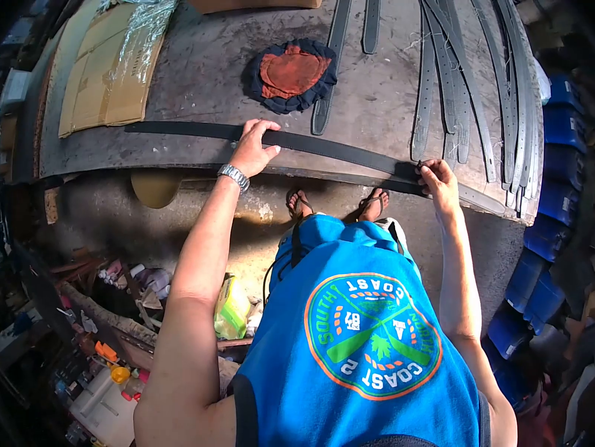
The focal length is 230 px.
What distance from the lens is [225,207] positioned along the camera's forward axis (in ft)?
1.197

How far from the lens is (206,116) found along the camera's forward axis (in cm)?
48.2

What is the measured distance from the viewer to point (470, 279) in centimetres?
31.0

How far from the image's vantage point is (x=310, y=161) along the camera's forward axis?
1.538 feet

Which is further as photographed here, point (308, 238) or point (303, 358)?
point (308, 238)

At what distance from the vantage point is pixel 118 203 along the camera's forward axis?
1529 millimetres

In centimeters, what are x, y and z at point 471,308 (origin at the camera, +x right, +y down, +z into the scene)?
(30.3, 14.3, 29.1)

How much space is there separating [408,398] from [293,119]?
0.505m

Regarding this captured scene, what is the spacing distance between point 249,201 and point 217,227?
1013 mm

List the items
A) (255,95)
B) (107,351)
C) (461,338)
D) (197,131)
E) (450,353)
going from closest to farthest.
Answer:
(450,353) < (461,338) < (255,95) < (197,131) < (107,351)

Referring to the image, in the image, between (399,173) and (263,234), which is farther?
(263,234)

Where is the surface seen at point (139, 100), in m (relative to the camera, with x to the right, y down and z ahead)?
(-0.453, -0.362, 0.469)

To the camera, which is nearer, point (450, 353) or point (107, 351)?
point (450, 353)

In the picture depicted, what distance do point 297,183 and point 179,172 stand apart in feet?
2.189

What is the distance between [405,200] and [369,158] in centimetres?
89.0

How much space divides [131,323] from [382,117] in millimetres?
1295

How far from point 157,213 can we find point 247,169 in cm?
141.1

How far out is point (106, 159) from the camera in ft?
1.899

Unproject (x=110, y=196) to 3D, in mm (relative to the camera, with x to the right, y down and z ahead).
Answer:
(-1659, -263, 1519)

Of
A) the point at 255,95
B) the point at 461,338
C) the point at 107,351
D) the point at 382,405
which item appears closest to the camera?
the point at 382,405

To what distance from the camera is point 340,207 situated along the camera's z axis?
1269 mm

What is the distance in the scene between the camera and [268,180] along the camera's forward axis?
1269 mm

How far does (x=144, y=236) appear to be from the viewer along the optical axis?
5.193 ft
